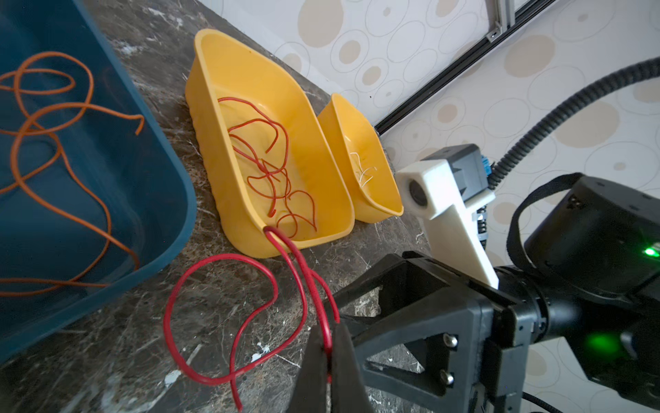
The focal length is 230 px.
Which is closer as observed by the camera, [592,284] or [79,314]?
[79,314]

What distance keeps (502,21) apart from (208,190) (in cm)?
82.8

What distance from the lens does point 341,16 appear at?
50.8cm

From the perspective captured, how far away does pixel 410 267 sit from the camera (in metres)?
0.180

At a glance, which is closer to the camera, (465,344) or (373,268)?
(465,344)

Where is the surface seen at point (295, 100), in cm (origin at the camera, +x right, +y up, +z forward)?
(-4.9, 15.0, 35.1)

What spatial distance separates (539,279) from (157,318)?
0.909ft

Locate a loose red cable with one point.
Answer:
[222,257]

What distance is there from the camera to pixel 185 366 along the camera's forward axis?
16.0 cm

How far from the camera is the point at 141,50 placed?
0.251 m

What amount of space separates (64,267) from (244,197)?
0.364ft

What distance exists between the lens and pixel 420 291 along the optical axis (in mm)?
170

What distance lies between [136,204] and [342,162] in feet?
0.898

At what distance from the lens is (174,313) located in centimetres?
17.2

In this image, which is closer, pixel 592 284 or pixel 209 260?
pixel 592 284

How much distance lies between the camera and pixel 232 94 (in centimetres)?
31.7

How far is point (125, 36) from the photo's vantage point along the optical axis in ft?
0.801

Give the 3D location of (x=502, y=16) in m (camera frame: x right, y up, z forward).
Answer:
(0.457, 0.462, 0.600)
